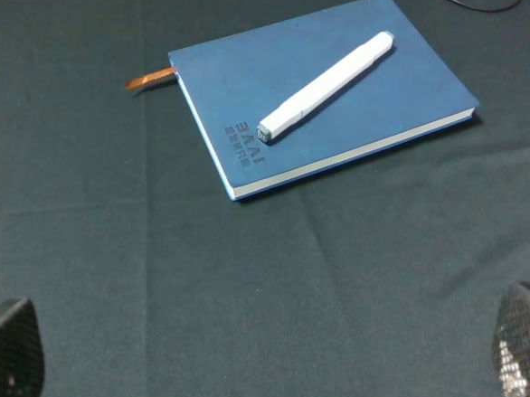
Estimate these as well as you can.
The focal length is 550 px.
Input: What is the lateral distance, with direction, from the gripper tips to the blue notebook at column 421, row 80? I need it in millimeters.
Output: right by 140
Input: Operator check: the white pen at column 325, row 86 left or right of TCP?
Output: right
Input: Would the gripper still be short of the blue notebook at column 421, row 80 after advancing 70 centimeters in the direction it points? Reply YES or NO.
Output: NO
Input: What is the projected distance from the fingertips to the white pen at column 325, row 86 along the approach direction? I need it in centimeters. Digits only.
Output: 32.1
